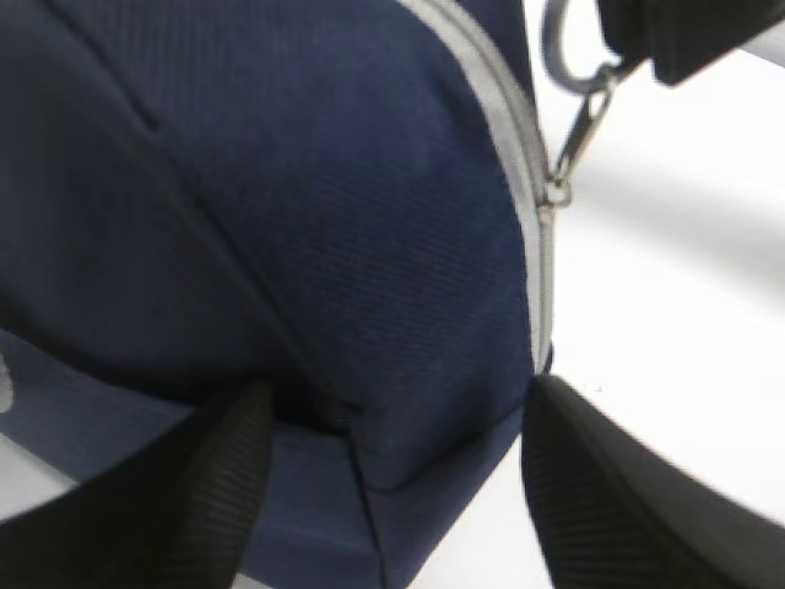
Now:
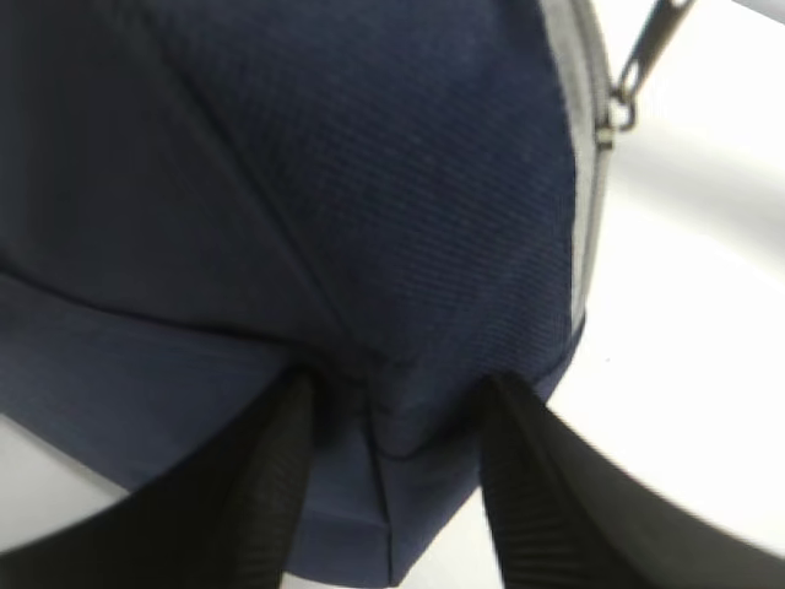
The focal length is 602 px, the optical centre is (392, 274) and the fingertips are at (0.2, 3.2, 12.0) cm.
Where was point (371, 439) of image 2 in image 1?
[358, 477]
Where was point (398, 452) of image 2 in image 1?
[385, 485]
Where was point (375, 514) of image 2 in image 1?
[366, 543]
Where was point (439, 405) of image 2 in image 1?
[420, 443]
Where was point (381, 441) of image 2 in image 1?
[368, 477]
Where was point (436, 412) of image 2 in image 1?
[417, 449]
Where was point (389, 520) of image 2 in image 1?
[380, 549]
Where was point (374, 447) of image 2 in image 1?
[362, 483]
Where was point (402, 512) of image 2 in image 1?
[393, 540]
